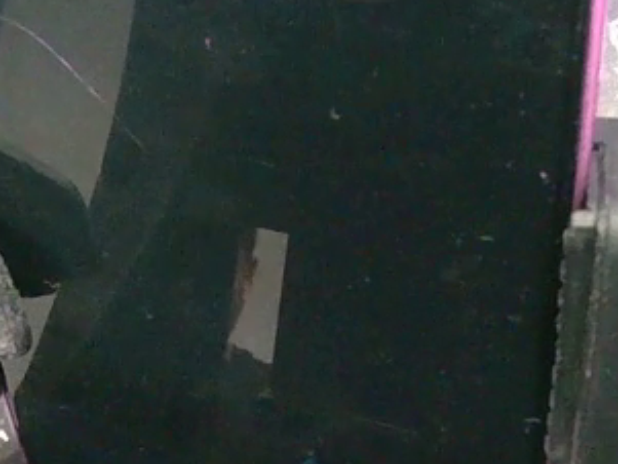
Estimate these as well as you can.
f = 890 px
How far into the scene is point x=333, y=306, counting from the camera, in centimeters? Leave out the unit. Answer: 9.7
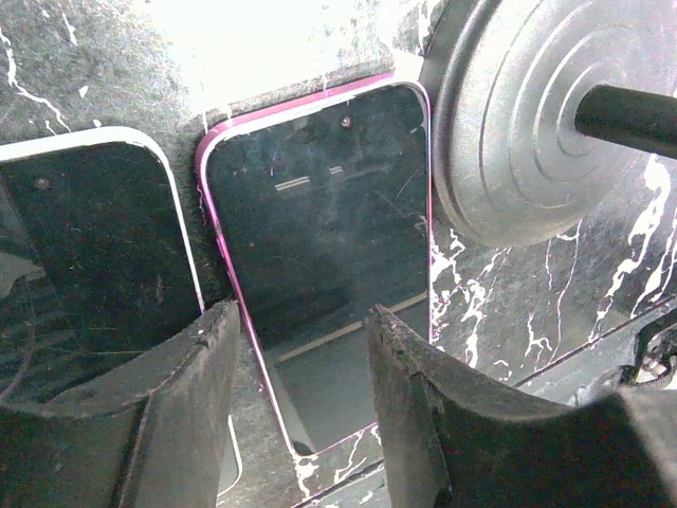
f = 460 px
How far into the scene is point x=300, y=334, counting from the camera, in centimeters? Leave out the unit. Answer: 16.2
